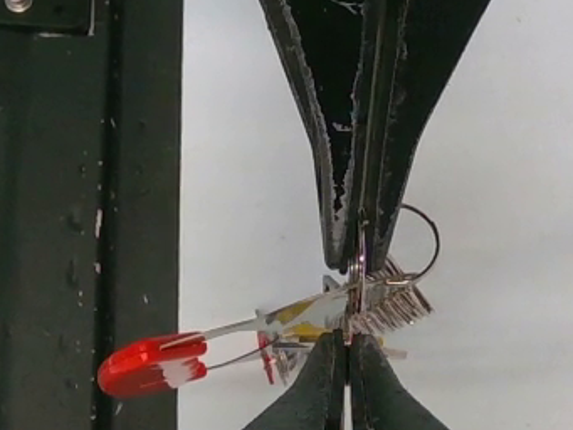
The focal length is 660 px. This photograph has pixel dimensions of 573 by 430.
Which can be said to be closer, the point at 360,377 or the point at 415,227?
the point at 360,377

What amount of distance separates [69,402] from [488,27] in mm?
339

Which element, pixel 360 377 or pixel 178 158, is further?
pixel 178 158

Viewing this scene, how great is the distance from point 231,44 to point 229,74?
0.064 feet

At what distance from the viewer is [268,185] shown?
38.8cm

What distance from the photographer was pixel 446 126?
1.343 feet

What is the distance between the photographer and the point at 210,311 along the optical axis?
0.37m

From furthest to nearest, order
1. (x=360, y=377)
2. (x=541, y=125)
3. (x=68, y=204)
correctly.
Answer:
(x=541, y=125), (x=68, y=204), (x=360, y=377)

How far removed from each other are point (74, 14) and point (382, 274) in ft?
0.98

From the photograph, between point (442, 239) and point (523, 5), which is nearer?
point (442, 239)

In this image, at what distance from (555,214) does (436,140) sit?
9.0 cm

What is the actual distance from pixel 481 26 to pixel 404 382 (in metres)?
0.23

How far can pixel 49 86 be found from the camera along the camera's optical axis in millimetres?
385

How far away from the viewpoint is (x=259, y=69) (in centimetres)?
40.5

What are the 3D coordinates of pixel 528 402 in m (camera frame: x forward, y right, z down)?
(0.372, 0.144, 0.112)

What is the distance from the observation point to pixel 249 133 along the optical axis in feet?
1.30

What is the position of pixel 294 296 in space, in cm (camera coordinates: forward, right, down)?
(37.3, 0.5, 4.7)

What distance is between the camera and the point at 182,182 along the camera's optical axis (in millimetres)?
384

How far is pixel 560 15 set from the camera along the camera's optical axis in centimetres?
43.9

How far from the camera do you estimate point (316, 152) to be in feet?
0.46

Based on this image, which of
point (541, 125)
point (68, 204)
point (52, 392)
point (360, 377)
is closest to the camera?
point (360, 377)

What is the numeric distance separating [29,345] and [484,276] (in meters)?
0.26

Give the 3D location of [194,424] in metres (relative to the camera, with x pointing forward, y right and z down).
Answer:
(0.351, -0.049, 0.113)
